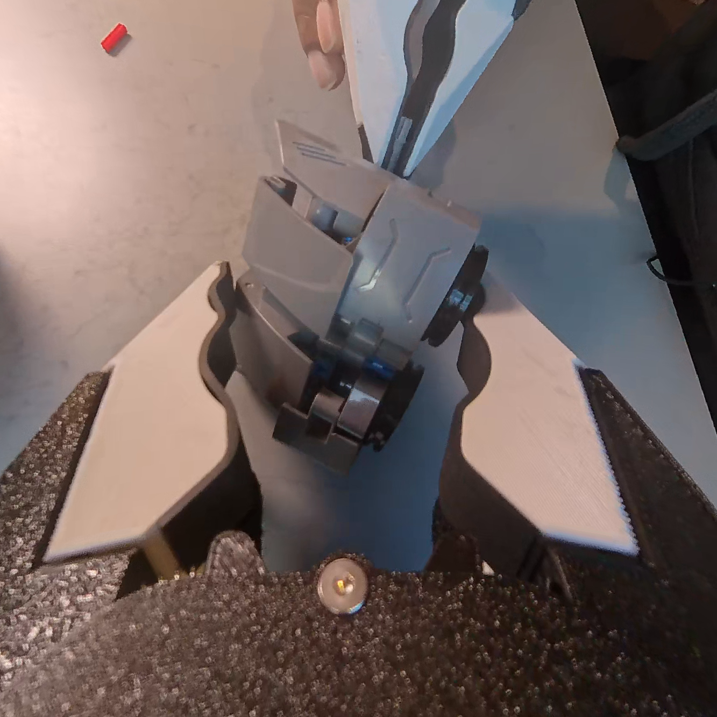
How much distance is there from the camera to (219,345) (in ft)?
0.33

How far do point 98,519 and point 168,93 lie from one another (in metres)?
0.20

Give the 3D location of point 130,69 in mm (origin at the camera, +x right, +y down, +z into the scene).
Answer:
(-109, -138, 189)

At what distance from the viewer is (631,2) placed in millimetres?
361

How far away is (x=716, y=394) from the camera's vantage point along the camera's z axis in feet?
0.62

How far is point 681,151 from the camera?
196 mm

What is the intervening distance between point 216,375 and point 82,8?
226mm

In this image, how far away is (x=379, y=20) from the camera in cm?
11.8

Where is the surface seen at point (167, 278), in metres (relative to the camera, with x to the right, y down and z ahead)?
(-0.075, -0.032, 0.166)

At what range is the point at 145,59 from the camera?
0.19 metres

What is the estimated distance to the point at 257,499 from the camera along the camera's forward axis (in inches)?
5.86

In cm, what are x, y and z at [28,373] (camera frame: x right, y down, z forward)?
(-11.4, 0.4, 14.9)

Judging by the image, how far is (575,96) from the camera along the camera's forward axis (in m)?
0.23

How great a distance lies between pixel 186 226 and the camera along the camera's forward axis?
6.80 inches
